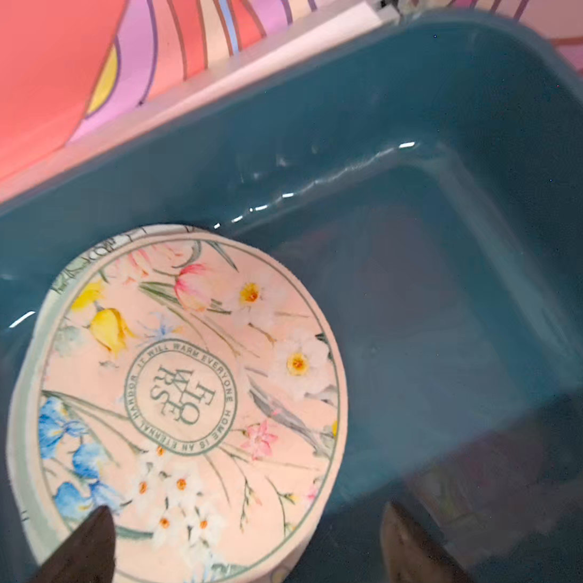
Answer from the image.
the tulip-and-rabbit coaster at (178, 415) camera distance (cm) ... 19.6
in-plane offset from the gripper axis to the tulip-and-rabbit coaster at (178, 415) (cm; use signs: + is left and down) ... (4.2, 4.3)
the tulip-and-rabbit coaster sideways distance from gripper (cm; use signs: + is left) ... 4.2
